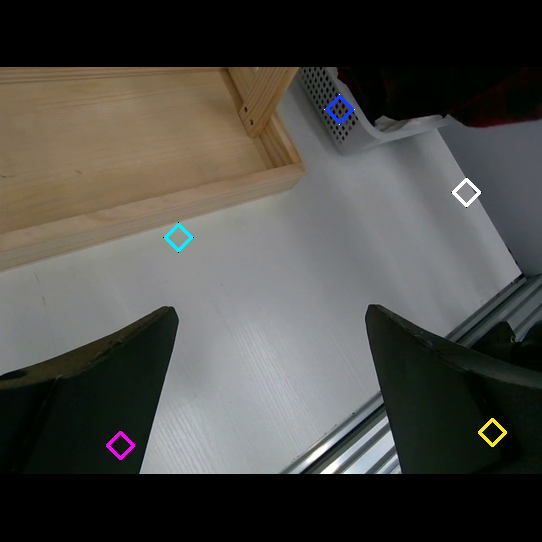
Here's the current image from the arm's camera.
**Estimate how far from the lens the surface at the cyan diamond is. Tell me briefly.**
I'd say 0.427 m.

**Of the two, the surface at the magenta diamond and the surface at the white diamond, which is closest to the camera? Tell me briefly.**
Should be the surface at the magenta diamond.

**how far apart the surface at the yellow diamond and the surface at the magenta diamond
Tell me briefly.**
0.095 m

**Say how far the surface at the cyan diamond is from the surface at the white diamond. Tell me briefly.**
~0.619 m

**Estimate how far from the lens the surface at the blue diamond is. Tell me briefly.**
Close to 0.527 m.

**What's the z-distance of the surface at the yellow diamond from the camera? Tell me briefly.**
Around 0.064 m.

